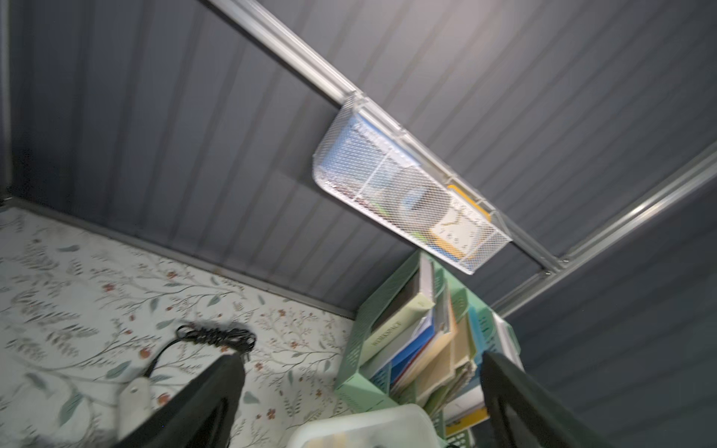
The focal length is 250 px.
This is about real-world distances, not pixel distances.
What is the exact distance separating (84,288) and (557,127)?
0.896m

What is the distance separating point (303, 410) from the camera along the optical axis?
49.0 cm

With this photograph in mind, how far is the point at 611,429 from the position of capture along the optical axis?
0.554 m

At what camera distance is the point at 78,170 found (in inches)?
17.52

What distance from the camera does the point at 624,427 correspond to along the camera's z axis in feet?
1.773

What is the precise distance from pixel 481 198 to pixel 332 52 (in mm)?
395

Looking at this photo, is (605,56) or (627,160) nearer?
(605,56)

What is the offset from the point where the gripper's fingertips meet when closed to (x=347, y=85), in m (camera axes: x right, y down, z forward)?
(-0.016, -0.253, 0.297)

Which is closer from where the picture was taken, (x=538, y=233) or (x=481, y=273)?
(x=538, y=233)

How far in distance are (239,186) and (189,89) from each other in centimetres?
17.0

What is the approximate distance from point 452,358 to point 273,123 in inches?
22.05

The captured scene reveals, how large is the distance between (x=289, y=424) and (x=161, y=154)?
0.512 metres

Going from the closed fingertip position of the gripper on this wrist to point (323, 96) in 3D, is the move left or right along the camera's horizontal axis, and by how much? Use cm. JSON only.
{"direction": "left", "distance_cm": 5.9}

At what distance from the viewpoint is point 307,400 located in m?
0.507

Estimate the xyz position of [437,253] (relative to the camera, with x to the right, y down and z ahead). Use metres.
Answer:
(0.151, 0.053, 0.481)

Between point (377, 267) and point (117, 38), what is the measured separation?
62.5 centimetres

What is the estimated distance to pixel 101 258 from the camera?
451 mm

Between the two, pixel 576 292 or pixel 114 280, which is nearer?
pixel 114 280

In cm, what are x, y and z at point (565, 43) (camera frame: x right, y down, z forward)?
(34.5, -28.2, 41.8)

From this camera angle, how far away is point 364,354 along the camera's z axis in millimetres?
596

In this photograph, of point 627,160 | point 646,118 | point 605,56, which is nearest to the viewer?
point 605,56

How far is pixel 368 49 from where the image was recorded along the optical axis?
0.394 meters

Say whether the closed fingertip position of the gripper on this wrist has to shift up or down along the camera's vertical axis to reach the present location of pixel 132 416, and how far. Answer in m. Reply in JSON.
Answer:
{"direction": "down", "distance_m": 0.188}

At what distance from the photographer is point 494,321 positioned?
0.632 meters

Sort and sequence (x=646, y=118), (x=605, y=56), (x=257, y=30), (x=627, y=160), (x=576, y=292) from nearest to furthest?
(x=257, y=30), (x=605, y=56), (x=646, y=118), (x=627, y=160), (x=576, y=292)

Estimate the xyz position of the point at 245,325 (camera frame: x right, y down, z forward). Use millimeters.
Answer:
(-238, 201, 530)

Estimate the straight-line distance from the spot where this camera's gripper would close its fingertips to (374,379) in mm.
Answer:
576
